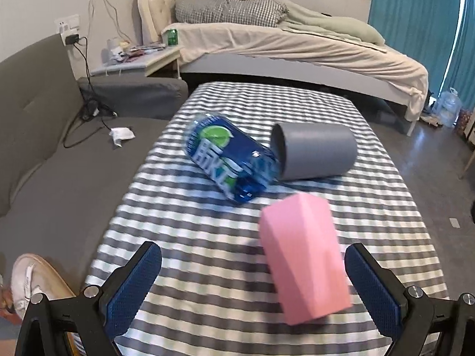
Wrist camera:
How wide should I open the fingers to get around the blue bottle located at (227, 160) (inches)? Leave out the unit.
2.5
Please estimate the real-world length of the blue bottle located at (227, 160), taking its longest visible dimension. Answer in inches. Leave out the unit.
4.6
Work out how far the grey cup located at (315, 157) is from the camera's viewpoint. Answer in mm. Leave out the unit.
250
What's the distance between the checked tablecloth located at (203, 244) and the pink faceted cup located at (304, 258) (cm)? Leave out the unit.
10.4
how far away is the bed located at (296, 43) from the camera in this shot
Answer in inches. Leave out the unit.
48.5
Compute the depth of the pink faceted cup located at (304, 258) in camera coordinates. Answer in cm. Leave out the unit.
14.8
